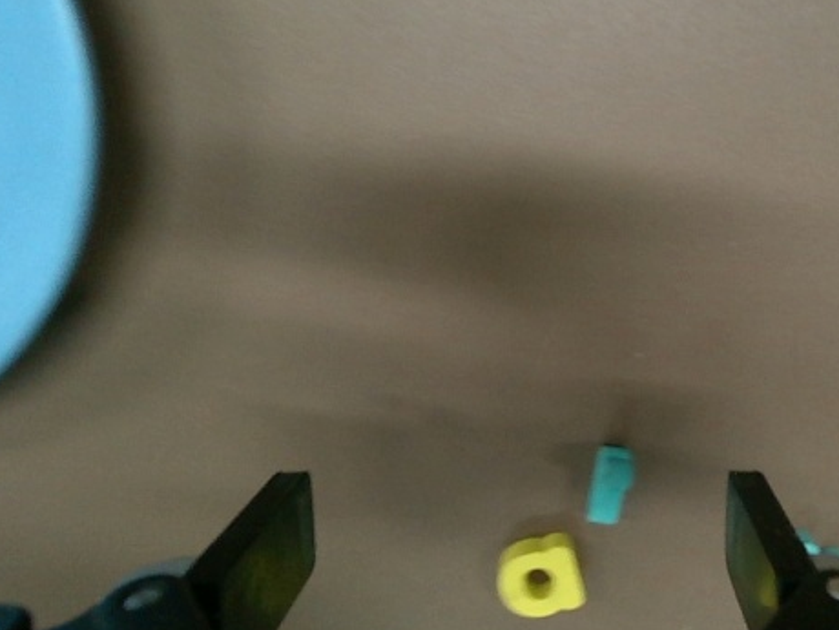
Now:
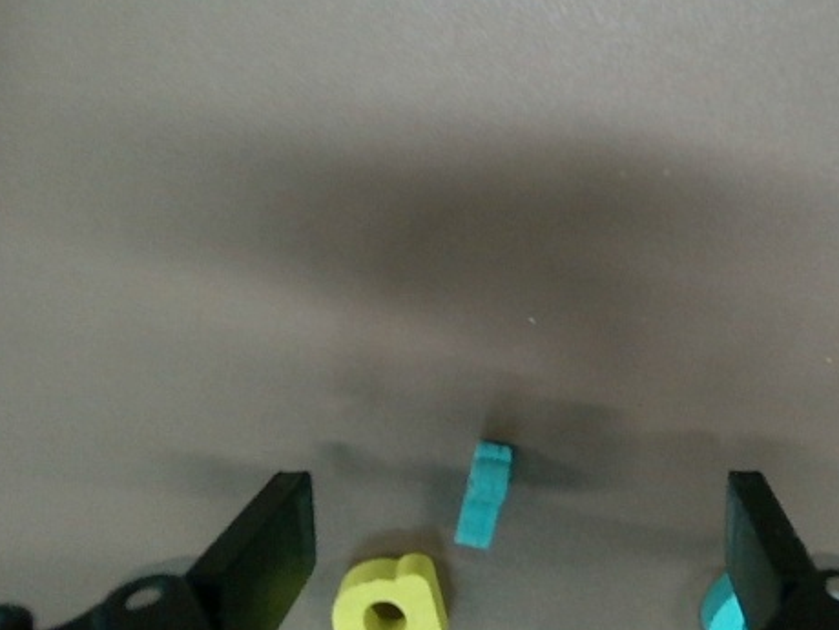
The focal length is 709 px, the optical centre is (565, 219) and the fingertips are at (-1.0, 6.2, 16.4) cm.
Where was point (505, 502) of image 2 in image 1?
[629, 487]
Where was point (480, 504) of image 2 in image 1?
[607, 491]
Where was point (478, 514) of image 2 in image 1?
[606, 498]
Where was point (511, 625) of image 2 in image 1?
[638, 583]
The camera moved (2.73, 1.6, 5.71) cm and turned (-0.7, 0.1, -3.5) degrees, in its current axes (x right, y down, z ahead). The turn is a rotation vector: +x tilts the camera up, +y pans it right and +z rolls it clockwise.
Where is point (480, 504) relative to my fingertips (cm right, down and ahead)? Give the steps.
In image 1: (607, 491)
Lens distortion: small
With the camera's turn undone = (607, 491) rotated by (0.7, -0.1, 3.5) degrees = (589, 483)
Disparity in x = 589 - 480 = 109 px
Pixels from centre = 589 - 565 = 24 px
Depth = (focal length * move right - pixels from centre * move ahead) / disparity = (709 * 2.73 - 24 * 5.71) / 109 = (1935.57 - 137.04) / 109 = 1798.53 / 109 = 16.5 cm
Right of the camera = (x - centre x) * depth / focal length = (480 - 565) * 16.5 / 709 = -2.0 cm
Down from the camera = (y - centre y) * depth / focal length = (504 - 219) * 16.5 / 709 = 6.6 cm
From the fingertips = (right, down, depth) - fingertips = (-2.0, 6.6, 16.5) - (-1.0, 6.2, 16.4) = (-1.0, 0.4, 0.1) cm
Is that point where the fingertips would close? yes
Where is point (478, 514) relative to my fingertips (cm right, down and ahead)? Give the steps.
In image 1: (606, 498)
Lens distortion: small
With the camera's turn undone = (606, 498) rotated by (0.7, -0.1, 3.5) degrees = (588, 490)
Disparity in x = 588 - 478 = 110 px
Pixels from centre = 588 - 565 = 23 px
Depth = (focal length * move right - pixels from centre * move ahead) / disparity = (709 * 2.73 - 23 * 5.71) / 110 = (1935.57 - 131.33) / 110 = 1804.24 / 110 = 16.4 cm
Right of the camera = (x - centre x) * depth / focal length = (478 - 565) * 16.4 / 709 = -2.0 cm
Down from the camera = (y - centre y) * depth / focal length = (514 - 219) * 16.4 / 709 = 6.8 cm
From the fingertips = (right, down, depth) - fingertips = (-2.0, 6.8, 16.4) - (-1.0, 6.2, 16.4) = (-1.0, 0.6, 0.0) cm
Is that point where the fingertips would close? yes
